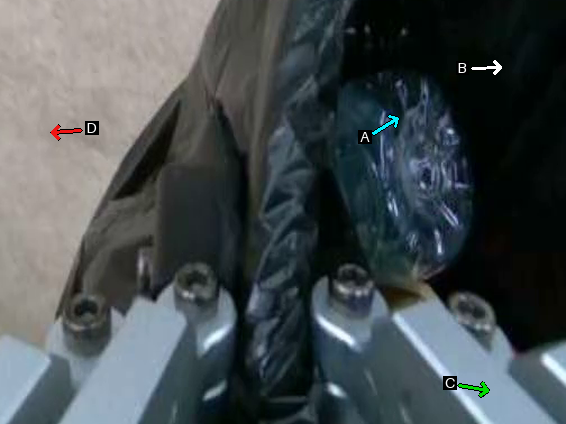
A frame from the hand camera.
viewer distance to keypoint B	20.5 centimeters
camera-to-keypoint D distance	48.2 centimeters
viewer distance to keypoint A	18.2 centimeters
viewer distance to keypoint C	7.8 centimeters
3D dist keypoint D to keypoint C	47.5 centimeters
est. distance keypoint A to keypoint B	4.8 centimeters
